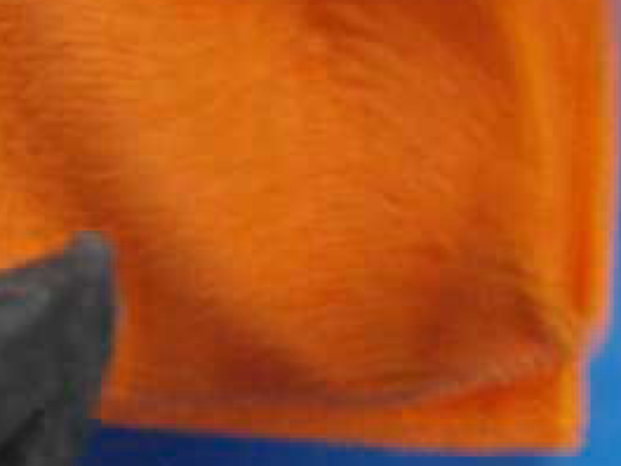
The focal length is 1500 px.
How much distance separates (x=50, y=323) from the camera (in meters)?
0.156

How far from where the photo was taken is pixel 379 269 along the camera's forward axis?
207 millimetres

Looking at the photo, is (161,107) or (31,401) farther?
(161,107)

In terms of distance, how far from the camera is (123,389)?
20.6 cm

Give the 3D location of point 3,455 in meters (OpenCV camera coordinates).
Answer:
(-0.030, 0.022, 0.147)

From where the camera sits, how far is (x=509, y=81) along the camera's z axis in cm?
22.1

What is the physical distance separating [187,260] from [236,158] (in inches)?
0.68

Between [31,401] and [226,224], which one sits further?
[226,224]

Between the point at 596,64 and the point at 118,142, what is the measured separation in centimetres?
7.4

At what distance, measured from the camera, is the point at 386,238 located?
210 millimetres

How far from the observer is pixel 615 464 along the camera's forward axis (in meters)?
0.219

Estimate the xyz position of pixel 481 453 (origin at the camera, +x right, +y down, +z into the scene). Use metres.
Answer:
(0.025, 0.032, 0.219)

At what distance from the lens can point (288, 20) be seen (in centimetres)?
22.7

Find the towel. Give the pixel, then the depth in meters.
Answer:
[201, 17], 0.223 meters

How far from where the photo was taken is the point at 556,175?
215mm

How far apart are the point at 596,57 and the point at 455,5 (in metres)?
0.024

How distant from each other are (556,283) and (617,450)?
0.032 m
